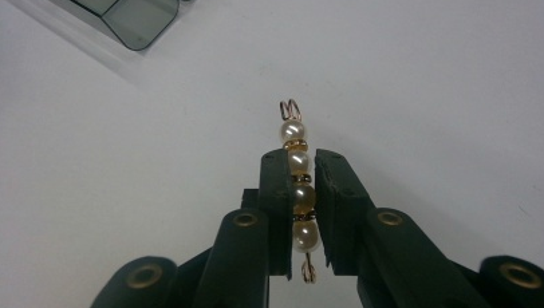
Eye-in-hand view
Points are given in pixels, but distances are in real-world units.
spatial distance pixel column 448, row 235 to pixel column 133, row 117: 224 mm.
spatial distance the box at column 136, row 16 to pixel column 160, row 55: 32 mm.
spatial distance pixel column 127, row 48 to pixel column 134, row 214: 132 mm.
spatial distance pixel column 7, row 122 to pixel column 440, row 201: 324 mm.
